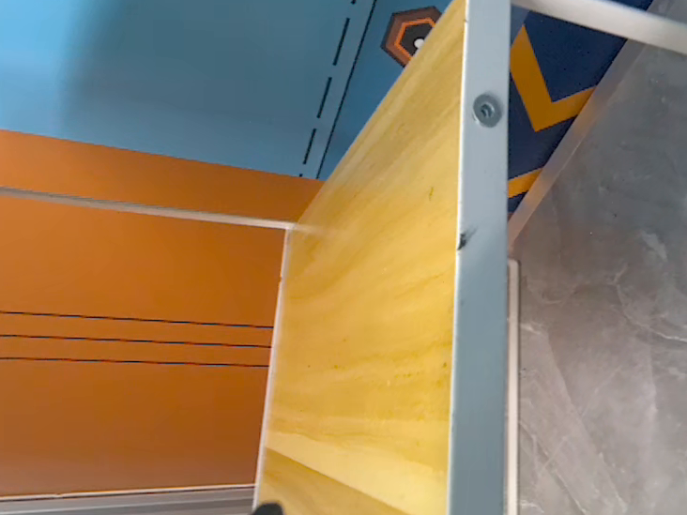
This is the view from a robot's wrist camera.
For point column 169, row 155 and point column 384, row 441, how much farther from the camera is the first?
Answer: 11.3 in more distance.
Need to know how much deeper point column 561, row 296 is than point column 680, row 140.
Answer: Around 4.0 in deeper.
Where along the depth axis is point column 683, row 107, counting from the camera?
Answer: Maybe 11.2 in.
Point column 174, row 166 — depth?
Answer: It's about 18.5 in away.
what's the real distance point column 561, row 296 to point column 169, row 155
Answer: It comes to 10.7 in.
